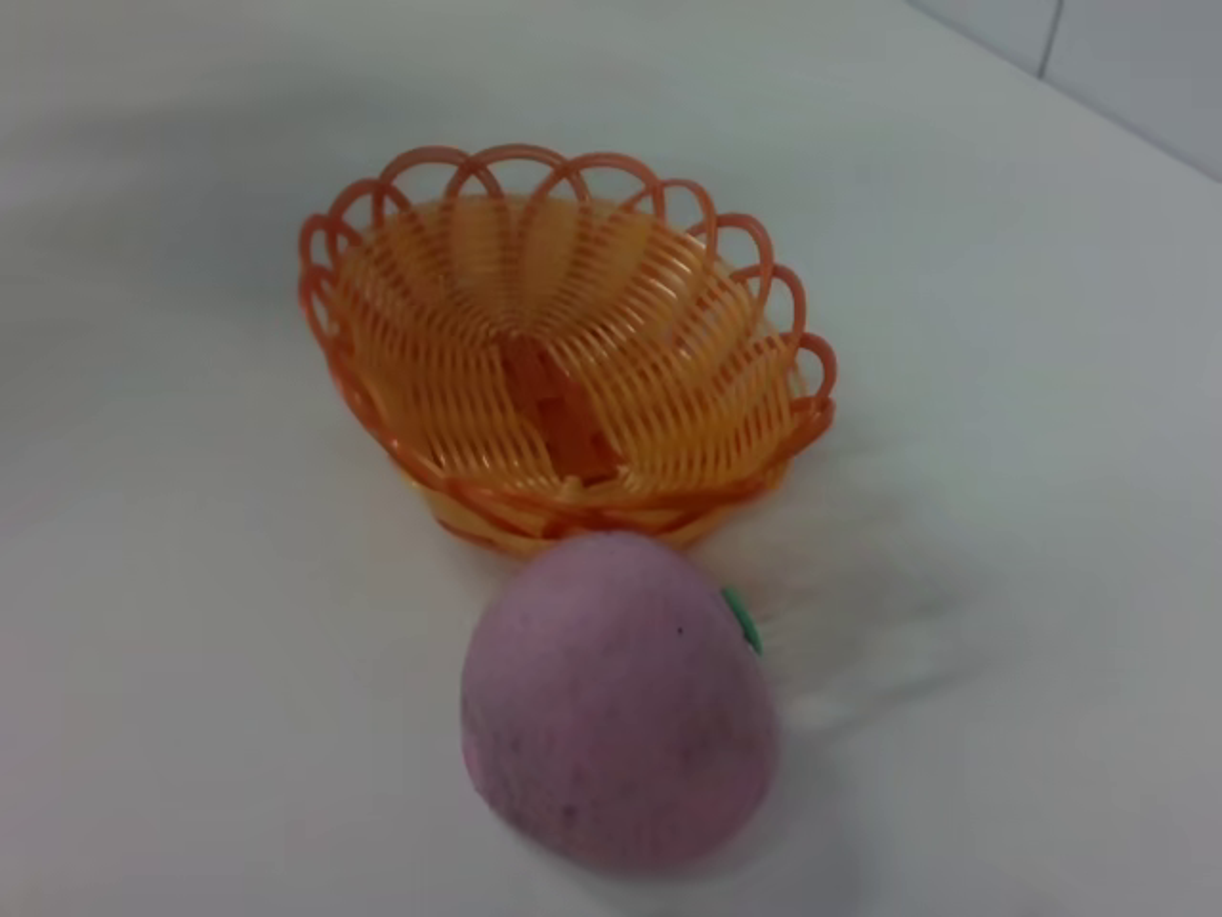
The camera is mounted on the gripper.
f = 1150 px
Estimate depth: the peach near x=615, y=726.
approximately 8.2 inches
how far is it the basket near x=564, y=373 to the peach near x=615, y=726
approximately 5.7 inches
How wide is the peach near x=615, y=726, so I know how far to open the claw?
approximately 2.6 inches
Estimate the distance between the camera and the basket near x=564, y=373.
approximately 13.0 inches
